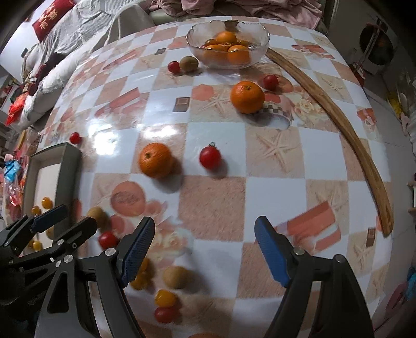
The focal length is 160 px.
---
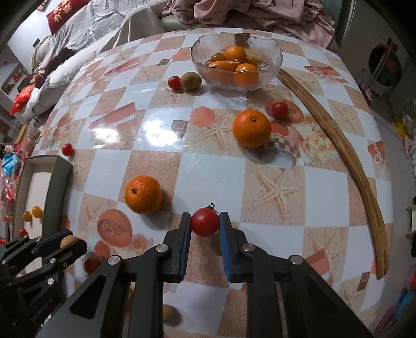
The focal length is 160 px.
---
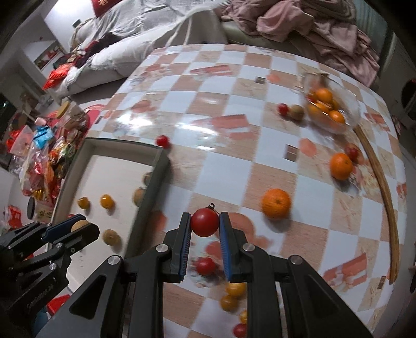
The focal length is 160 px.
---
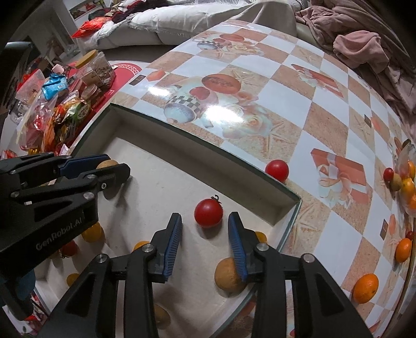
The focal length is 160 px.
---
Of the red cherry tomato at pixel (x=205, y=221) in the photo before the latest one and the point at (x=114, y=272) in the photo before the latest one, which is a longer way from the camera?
The red cherry tomato at pixel (x=205, y=221) in the photo before the latest one.
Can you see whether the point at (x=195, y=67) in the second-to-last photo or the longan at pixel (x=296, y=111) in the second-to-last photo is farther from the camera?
The point at (x=195, y=67) in the second-to-last photo.
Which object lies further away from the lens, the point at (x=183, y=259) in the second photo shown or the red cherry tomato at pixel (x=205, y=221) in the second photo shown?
The red cherry tomato at pixel (x=205, y=221) in the second photo shown.
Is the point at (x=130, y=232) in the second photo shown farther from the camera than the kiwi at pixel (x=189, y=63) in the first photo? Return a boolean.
False
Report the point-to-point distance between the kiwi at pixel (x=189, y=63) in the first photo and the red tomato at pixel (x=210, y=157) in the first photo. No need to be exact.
0.15 meters.
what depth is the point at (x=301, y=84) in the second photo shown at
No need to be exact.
0.18 meters.
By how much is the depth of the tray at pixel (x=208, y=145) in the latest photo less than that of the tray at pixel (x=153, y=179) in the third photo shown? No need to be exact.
0.08 meters.
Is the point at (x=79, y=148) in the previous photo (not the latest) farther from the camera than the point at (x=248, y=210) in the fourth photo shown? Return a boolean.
True
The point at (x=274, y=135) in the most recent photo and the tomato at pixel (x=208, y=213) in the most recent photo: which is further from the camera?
The point at (x=274, y=135) in the most recent photo.
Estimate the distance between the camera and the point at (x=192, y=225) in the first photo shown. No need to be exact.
0.15 meters.
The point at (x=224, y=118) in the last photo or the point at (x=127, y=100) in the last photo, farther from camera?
The point at (x=127, y=100) in the last photo.
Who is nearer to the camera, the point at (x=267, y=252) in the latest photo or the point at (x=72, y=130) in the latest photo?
The point at (x=267, y=252) in the latest photo.
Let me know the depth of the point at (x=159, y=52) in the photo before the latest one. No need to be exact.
0.39 meters.
